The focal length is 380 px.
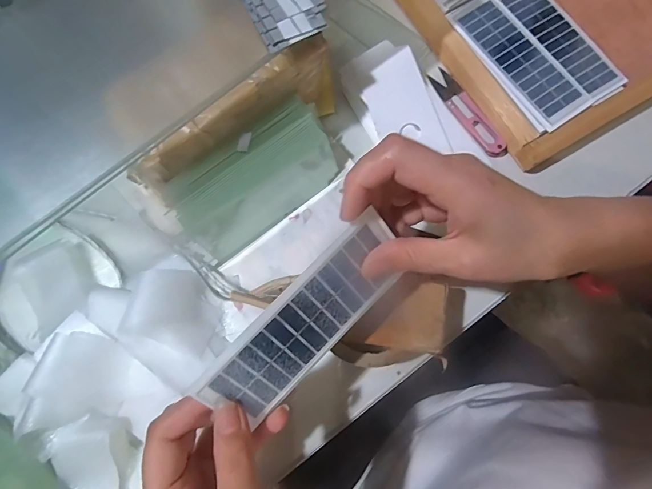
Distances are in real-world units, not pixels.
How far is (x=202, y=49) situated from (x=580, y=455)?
0.396 metres

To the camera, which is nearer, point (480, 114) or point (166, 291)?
point (166, 291)

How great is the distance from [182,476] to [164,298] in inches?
5.35

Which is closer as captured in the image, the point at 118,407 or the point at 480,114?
the point at 118,407

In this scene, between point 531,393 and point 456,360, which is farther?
point 456,360

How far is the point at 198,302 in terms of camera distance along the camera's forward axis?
12.32 inches

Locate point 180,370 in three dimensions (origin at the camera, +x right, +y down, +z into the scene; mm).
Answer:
(-116, 100, 299)

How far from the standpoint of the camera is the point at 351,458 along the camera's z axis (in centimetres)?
65.8

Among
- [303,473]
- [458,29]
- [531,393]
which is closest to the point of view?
[458,29]

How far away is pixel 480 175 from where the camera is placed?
18.5 cm

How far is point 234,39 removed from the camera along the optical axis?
0.902 ft

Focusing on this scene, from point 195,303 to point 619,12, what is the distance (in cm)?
49.6

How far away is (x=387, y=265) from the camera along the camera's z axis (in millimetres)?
215

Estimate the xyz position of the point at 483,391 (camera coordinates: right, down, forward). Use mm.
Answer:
(176, 164, 422)

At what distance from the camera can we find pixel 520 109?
33.9 cm

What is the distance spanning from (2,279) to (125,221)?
107 millimetres

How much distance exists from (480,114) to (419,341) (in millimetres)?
226

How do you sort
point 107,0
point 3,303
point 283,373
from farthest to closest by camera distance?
point 3,303, point 107,0, point 283,373

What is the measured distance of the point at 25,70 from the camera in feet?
0.884

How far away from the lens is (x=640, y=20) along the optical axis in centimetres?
37.4

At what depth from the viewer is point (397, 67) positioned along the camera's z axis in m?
0.328

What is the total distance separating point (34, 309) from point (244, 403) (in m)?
0.223

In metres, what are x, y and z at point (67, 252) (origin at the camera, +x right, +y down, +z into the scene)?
(-0.219, 0.007, 0.319)
